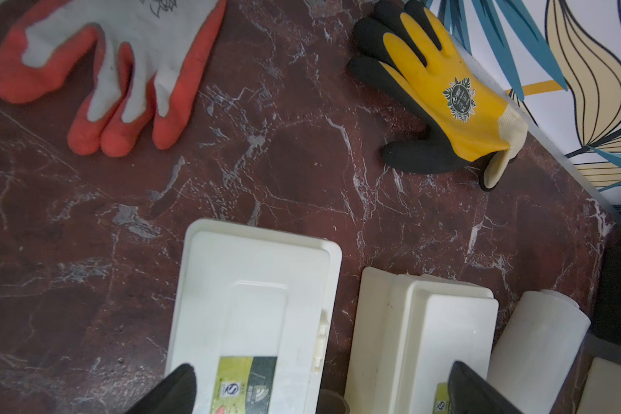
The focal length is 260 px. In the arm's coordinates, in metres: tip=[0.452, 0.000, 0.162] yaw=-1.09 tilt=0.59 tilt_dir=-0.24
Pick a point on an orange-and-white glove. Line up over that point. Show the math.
Orange-and-white glove: pixel (114, 67)
Going straight down, the gripper lands at: (284, 323)
Error right in the image ≈ -0.091 m
Error up in the image ≈ 0.146 m
Image right, in the arm's axes = (cos(yaw), sin(yaw)) = (cos(-1.09), sin(-1.09)) = (0.462, -0.887)
Image up, in the arm's axes = (-sin(yaw), cos(yaw)) = (0.887, 0.462)
Move = error right × image right + error up × image up = -0.091 × (0.462, -0.887) + 0.146 × (0.887, 0.462) = (0.087, 0.148) m
New position = tip + move = (0.452, 0.000) + (0.087, 0.148) = (0.539, 0.148) m
Length of the move = √(0.087² + 0.148²) = 0.172 m
Lined up already (within 0.02 m)? 0.172 ≥ 0.02, so no
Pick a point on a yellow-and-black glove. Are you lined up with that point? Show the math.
Yellow-and-black glove: pixel (442, 90)
Going straight down, the gripper lands at: (284, 323)
Error right in the image ≈ 0.181 m
Error up in the image ≈ 0.174 m
Image right, in the arm's axes = (cos(yaw), sin(yaw)) = (cos(-1.09), sin(-1.09)) = (0.462, -0.887)
Image up, in the arm's axes = (-sin(yaw), cos(yaw)) = (0.887, 0.462)
Move = error right × image right + error up × image up = 0.181 × (0.462, -0.887) + 0.174 × (0.887, 0.462) = (0.238, -0.080) m
New position = tip + move = (0.452, 0.000) + (0.238, -0.080) = (0.690, -0.080) m
Length of the move = √(0.238² + (-0.080)²) = 0.251 m
Lined up (within 0.02 m)? 0.251 ≥ 0.02, so no
